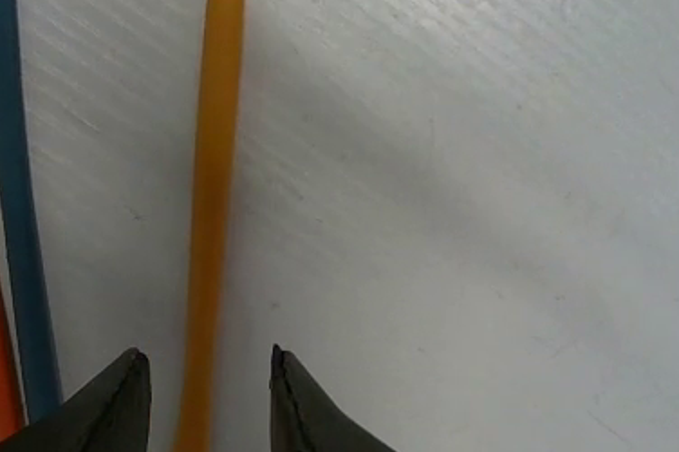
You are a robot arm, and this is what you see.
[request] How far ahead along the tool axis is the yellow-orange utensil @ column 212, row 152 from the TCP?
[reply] Approx. 3.9 centimeters
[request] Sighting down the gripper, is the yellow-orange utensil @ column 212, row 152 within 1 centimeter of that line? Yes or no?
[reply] No
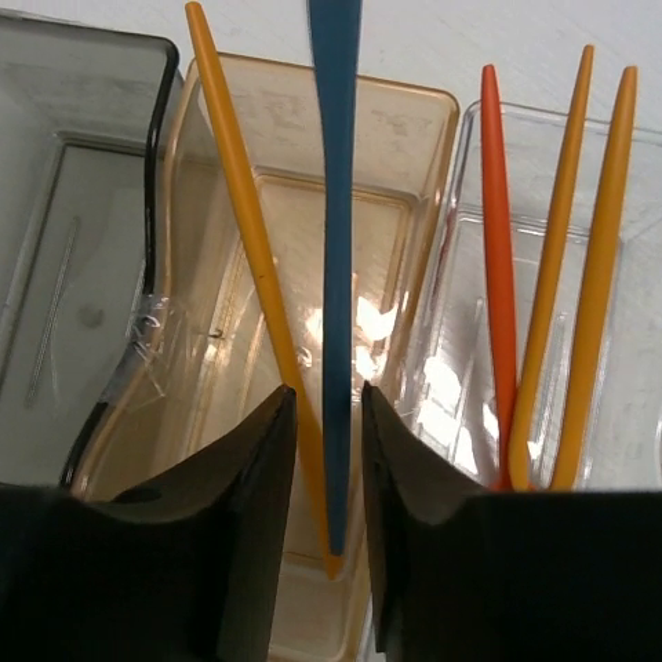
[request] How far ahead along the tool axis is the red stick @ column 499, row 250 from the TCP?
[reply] Approx. 4.1 centimeters
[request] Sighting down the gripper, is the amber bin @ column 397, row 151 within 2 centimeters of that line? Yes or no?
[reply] No
